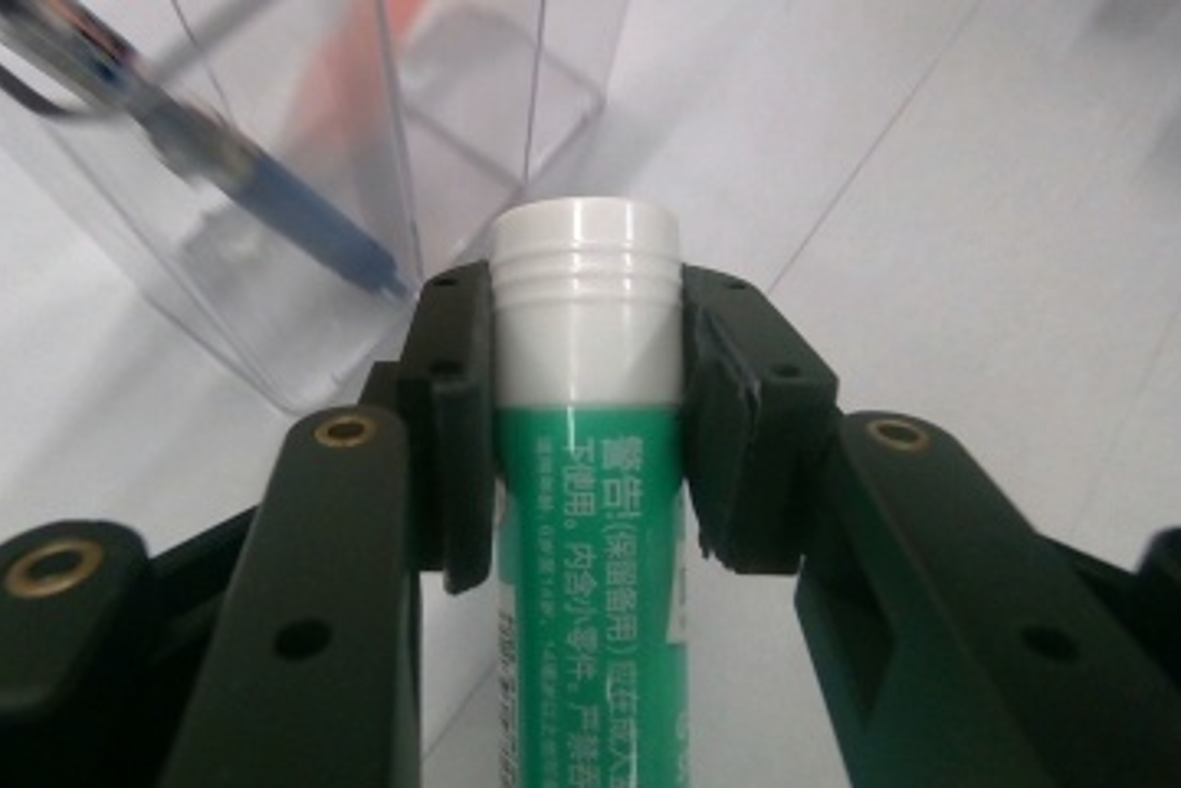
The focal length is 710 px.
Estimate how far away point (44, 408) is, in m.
0.164
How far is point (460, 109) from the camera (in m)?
0.134
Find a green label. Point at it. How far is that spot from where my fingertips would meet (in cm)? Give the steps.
Where the fingertips would meet: at (566, 363), depth ≈ 10.8 cm
Green label: at (595, 727), depth ≈ 7.6 cm
Ahead = object depth − fingertip depth = 7.6 − 10.8 = -3.2 cm
Right of the fingertips ≈ 0.2 cm
Down from the fingertips ≈ 4.0 cm
Straight-line distance = √(ahead² + right² + down²) = √((-3.2)² + 0.2² + 4.0²) = 5.1 cm
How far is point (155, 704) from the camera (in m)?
0.060
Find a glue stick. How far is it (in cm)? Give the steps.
Pixel: (585, 254)
Opposite edges: (509, 494), (676, 491)
Apparent size = √((676 − 509)² + (494 − 491)²) = 167 px
Physical size ≈ 1.9 cm
Distance = focal length × physical size ÷ apparent size = 710 × 1.9 ÷ 167 = 8.1 cm
